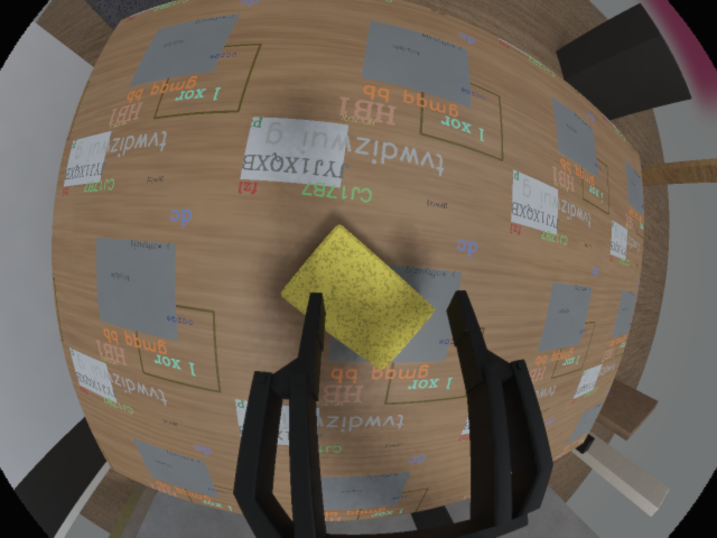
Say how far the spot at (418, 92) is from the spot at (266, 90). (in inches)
5.1 inches.
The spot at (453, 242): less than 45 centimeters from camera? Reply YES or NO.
YES.
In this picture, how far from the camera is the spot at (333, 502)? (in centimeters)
22.0 centimeters.
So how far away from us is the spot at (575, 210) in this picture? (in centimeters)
22.4 centimeters.
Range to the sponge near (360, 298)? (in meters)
0.162 meters.
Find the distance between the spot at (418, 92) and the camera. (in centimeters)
18.1 centimeters.
